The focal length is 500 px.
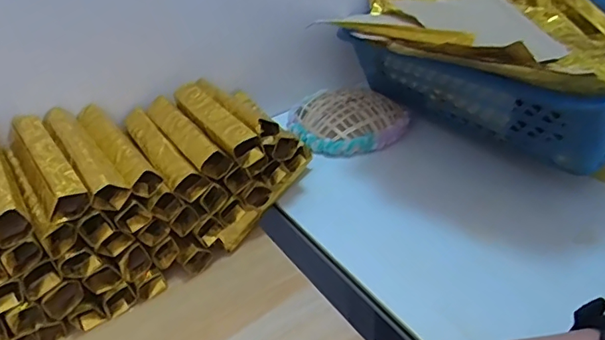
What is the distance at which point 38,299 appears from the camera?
347mm

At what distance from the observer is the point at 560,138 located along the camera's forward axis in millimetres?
375

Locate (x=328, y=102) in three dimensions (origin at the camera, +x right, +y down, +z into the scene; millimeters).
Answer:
(27, -70, 527)

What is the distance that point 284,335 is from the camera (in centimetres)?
35.1

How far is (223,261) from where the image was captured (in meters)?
0.41

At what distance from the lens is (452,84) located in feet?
1.44

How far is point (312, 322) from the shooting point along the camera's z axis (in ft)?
1.18

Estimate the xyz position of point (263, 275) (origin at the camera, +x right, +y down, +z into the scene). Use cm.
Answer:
(-3.1, 8.4, 40.1)

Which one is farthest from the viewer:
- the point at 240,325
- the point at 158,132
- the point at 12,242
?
the point at 158,132

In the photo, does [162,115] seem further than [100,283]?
Yes

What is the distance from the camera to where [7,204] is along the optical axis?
0.31 meters

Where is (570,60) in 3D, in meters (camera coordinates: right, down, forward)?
(0.255, -0.104, 0.472)

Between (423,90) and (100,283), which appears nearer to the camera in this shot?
(100,283)

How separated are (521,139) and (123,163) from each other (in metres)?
0.31

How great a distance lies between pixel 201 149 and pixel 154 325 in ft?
0.43

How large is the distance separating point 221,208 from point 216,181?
2.4 cm

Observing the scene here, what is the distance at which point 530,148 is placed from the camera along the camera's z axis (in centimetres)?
40.8

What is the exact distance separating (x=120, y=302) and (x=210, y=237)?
0.08 m

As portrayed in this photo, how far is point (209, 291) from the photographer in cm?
38.4

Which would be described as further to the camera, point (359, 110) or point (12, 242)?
point (359, 110)

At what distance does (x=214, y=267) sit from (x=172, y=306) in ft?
0.16

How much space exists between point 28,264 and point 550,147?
0.39 metres

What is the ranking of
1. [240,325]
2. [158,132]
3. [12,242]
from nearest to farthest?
1. [12,242]
2. [240,325]
3. [158,132]
